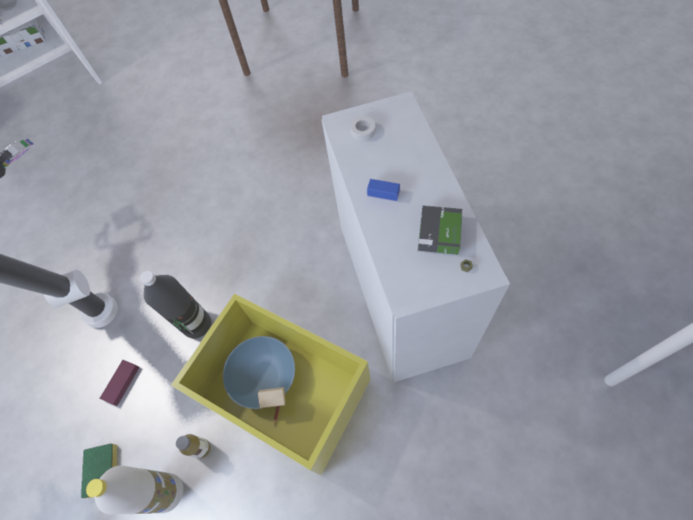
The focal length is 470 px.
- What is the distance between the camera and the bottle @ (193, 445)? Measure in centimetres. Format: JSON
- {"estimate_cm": 109.7}
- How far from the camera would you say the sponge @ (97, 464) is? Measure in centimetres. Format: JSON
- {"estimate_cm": 116.2}
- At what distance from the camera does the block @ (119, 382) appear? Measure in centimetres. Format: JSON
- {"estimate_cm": 125.9}
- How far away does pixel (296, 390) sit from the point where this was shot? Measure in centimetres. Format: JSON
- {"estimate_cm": 123.1}
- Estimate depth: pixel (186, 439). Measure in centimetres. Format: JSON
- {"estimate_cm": 108.0}
